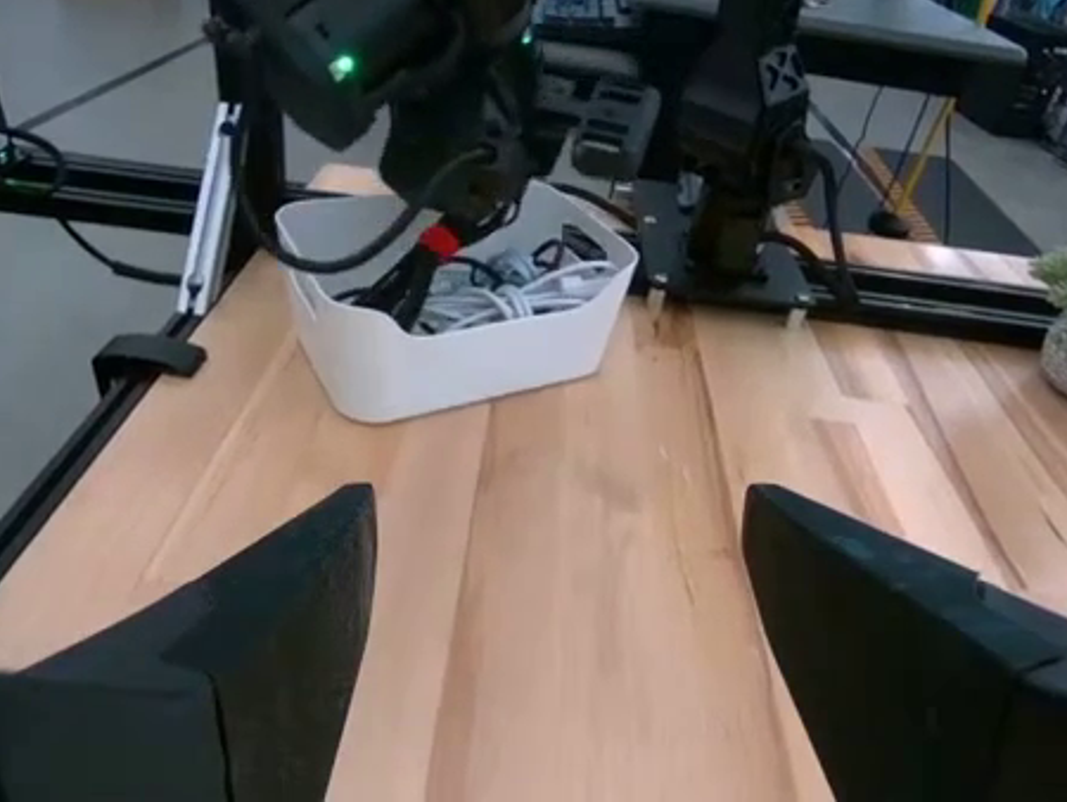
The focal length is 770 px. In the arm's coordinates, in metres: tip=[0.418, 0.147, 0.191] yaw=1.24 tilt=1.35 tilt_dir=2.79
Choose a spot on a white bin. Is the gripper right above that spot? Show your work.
White bin: pixel (456, 364)
Where the gripper would land: below the picture
Error right in the picture ≈ -0.020 m
Error up in the picture ≈ 0.286 m
Picture right, in the arm's axes = (cos(yaw), sin(yaw)) = (cos(1.24), sin(1.24)) = (0.325, 0.946)
Picture up, in the arm's axes = (-sin(yaw), cos(yaw)) = (-0.946, 0.325)
Move = error right × picture right + error up × picture up = -0.020 × (0.325, 0.946) + 0.286 × (-0.946, 0.325) = (-0.277, 0.074) m
Goal = tip + move = (0.418, 0.147) + (-0.277, 0.074) = (0.141, 0.221) m
Length of the move = √((-0.277)² + 0.074²) = 0.287 m
Lined up (within 0.02 m)? 0.287 ≥ 0.02, so no
